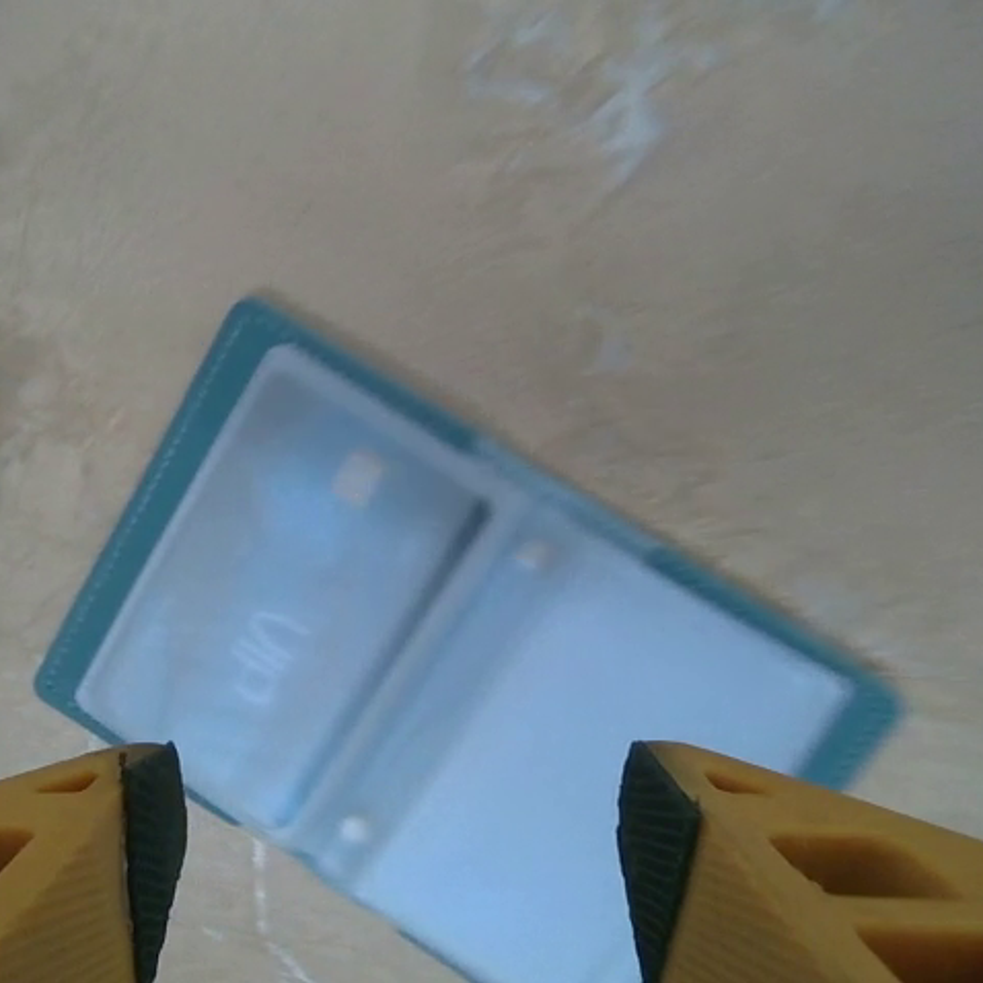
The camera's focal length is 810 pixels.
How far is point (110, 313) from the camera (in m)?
0.180
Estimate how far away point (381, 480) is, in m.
0.167
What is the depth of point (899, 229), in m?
0.156
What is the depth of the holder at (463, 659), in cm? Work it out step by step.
Actual size ≈ 10.5 cm
Edge pixels: (338, 889), (579, 492)
Apparent size = √((579 - 338)² + (889 - 492)²) = 464 px
Depth = focal length · actual size / apparent size = 810 · 10.5 / 464 = 18.3 cm
